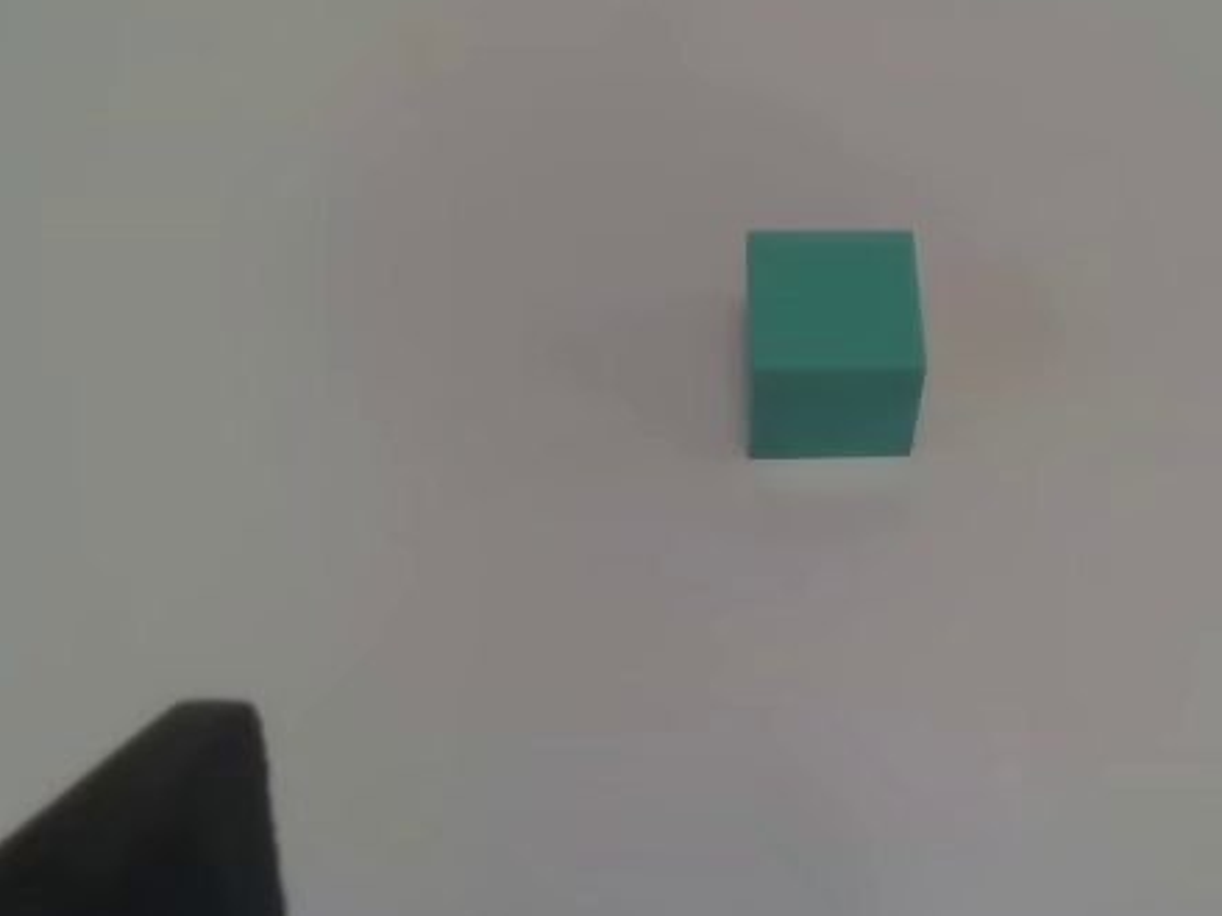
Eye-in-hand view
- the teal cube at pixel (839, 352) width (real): 3.7 centimeters
